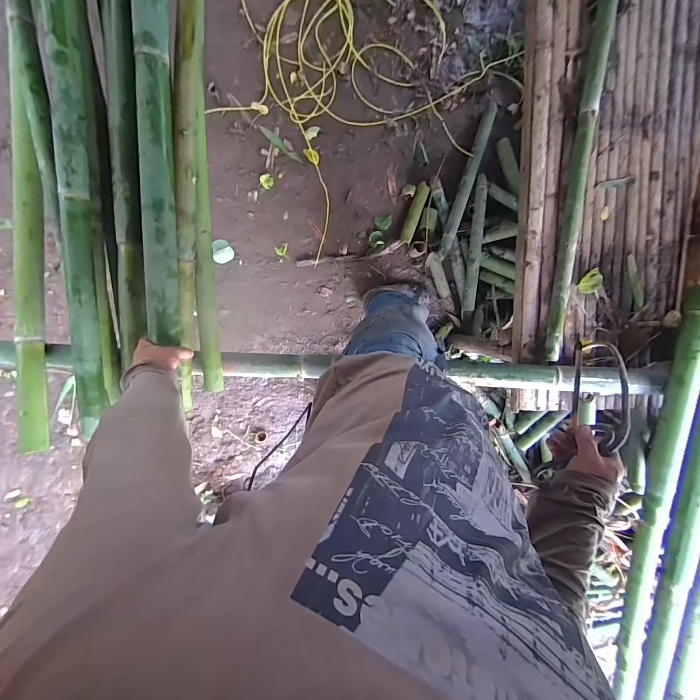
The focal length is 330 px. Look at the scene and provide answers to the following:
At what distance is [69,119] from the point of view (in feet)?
2.05

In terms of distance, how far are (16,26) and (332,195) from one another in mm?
849

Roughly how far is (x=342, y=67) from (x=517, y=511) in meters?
1.49

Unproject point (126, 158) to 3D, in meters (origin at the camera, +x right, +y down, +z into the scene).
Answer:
(-0.458, -0.392, 0.675)

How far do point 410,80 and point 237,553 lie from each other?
1562 millimetres

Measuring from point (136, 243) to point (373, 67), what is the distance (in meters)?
1.10

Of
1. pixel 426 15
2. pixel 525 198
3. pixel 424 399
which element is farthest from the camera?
pixel 426 15

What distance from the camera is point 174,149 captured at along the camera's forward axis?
0.67 metres

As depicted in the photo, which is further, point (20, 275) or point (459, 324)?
point (459, 324)

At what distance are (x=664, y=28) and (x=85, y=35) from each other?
1248 millimetres

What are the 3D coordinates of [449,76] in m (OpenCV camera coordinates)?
(0.368, -1.018, 1.225)

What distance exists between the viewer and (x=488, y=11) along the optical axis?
119.2 cm

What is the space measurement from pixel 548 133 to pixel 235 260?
3.442 ft

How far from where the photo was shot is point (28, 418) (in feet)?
2.51

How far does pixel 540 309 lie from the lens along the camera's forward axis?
0.83m

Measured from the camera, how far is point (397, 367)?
49.3cm

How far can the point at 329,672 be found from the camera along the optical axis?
0.528ft

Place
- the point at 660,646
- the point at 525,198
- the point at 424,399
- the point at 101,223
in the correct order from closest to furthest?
the point at 424,399 < the point at 101,223 < the point at 525,198 < the point at 660,646

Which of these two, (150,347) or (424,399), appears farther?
(150,347)

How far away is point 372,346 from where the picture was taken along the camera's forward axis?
1.811 ft

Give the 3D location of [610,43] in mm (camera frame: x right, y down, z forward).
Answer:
(573, -673, 724)

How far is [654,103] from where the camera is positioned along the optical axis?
2.518 feet
